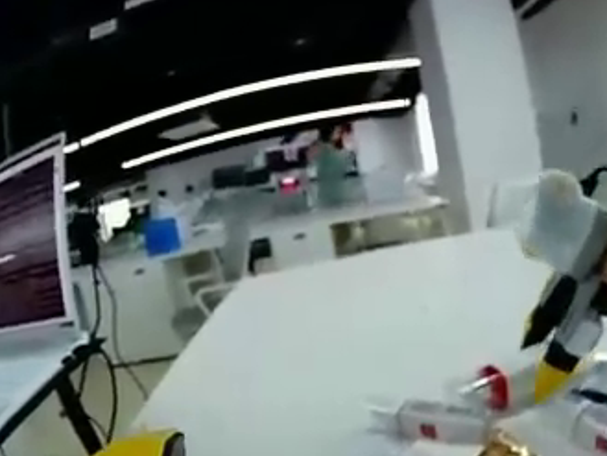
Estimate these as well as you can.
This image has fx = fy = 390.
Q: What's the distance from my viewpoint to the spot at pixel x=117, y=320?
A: 255 cm.
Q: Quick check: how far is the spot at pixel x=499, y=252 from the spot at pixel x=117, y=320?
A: 257 cm.
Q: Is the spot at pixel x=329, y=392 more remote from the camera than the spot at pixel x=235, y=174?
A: Nope.
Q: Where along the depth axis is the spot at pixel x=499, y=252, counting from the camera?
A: 86 cm.
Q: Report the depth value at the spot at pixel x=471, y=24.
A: 240 cm.
